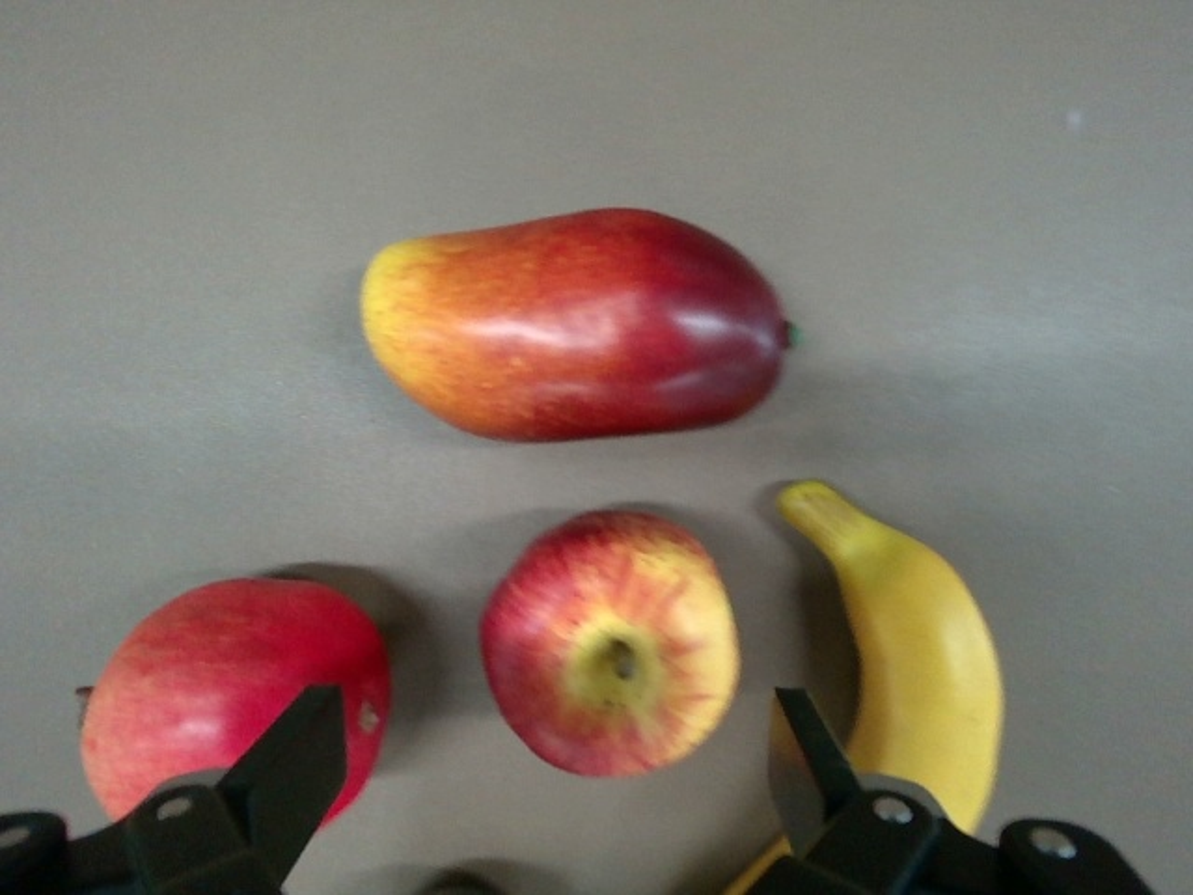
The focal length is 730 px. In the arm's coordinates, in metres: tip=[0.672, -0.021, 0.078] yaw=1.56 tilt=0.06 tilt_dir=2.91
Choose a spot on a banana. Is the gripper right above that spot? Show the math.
Banana: at (918, 653)
Spot straight below the gripper: (561, 698)
Offset right in the image ≈ 0.105 m
Offset up in the image ≈ 0.000 m
Image right, in the arm's axes = (cos(yaw), sin(yaw)) = (cos(1.56), sin(1.56)) = (0.011, 1.000)
Image up, in the arm's axes = (-sin(yaw), cos(yaw)) = (-1.000, 0.011)
Move = offset right * image right + offset up * image up = 0.105 * (0.011, 1.000) + 0.000 * (-1.000, 0.011) = (0.001, 0.105) m
Goal = tip + move = (0.672, -0.021) + (0.001, 0.105) = (0.673, 0.084) m
Length of the move = sqrt(0.001^2 + 0.105^2) = 0.105 m
Lined up (within 0.02 m)? 0.105 >= 0.02, so no
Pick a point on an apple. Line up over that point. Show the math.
Apple: at (614, 644)
Spot straight below the gripper: (561, 698)
Offset right in the image ≈ 0.014 m
Offset up in the image ≈ 0.013 m
Image right, in the arm's axes = (cos(yaw), sin(yaw)) = (cos(1.56), sin(1.56)) = (0.011, 1.000)
Image up, in the arm's axes = (-sin(yaw), cos(yaw)) = (-1.000, 0.011)
Move = offset right * image right + offset up * image up = 0.014 * (0.011, 1.000) + 0.013 * (-1.000, 0.011) = (-0.013, 0.014) m
Goal = tip + move = (0.672, -0.021) + (-0.013, 0.014) = (0.659, -0.007) m
Length of the move = sqrt((-0.013)^2 + 0.014^2) = 0.019 m
Lined up to begin with (within 0.02 m)? 0.019 < 0.02, so yes
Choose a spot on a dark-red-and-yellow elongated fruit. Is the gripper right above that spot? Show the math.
Dark-red-and-yellow elongated fruit: at (580, 323)
Spot straight below the gripper: (561, 698)
Offset right in the image ≈ 0.006 m
Offset up in the image ≈ 0.095 m
Image right, in the arm's axes = (cos(yaw), sin(yaw)) = (cos(1.56), sin(1.56)) = (0.011, 1.000)
Image up, in the arm's axes = (-sin(yaw), cos(yaw)) = (-1.000, 0.011)
Move = offset right * image right + offset up * image up = 0.006 * (0.011, 1.000) + 0.095 * (-1.000, 0.011) = (-0.095, 0.007) m
Goal = tip + move = (0.672, -0.021) + (-0.095, 0.007) = (0.577, -0.014) m
Length of the move = sqrt((-0.095)^2 + 0.007^2) = 0.095 m
Lined up (within 0.02 m)? 0.095 >= 0.02, so no
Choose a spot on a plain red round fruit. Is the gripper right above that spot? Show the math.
Plain red round fruit: at (226, 692)
Spot straight below the gripper: (561, 698)
Offset right in the image ≈ -0.083 m
Offset up in the image ≈ 0.004 m
Image right, in the arm's axes = (cos(yaw), sin(yaw)) = (cos(1.56), sin(1.56)) = (0.011, 1.000)
Image up, in the arm's axes = (-sin(yaw), cos(yaw)) = (-1.000, 0.011)
Move = offset right * image right + offset up * image up = -0.083 * (0.011, 1.000) + 0.004 * (-1.000, 0.011) = (-0.005, -0.083) m
Goal = tip + move = (0.672, -0.021) + (-0.005, -0.083) = (0.667, -0.104) m
Length of the move = sqrt((-0.005)^2 + (-0.083)^2) = 0.083 m
Lined up (within 0.02 m)? 0.083 >= 0.02, so no
